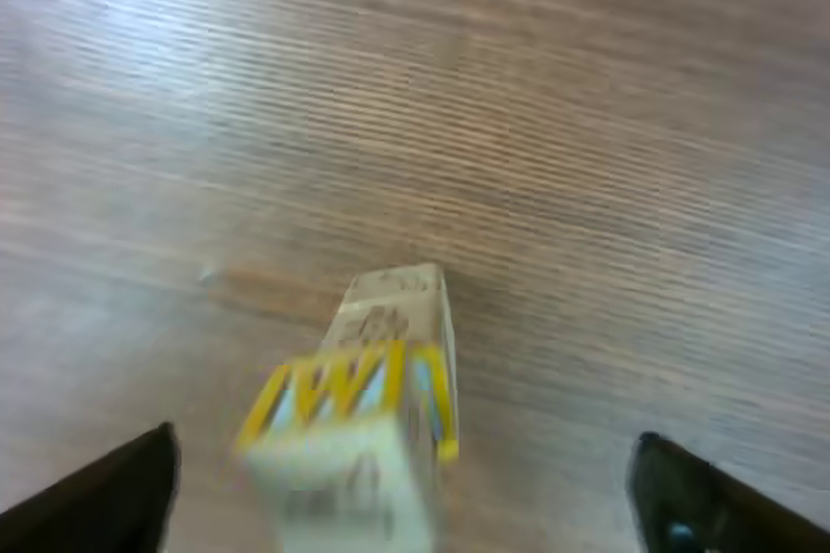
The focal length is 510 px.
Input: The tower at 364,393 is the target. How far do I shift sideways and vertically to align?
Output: 0.7cm to the left, 1.1cm up
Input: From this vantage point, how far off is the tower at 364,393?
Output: about 9.4cm
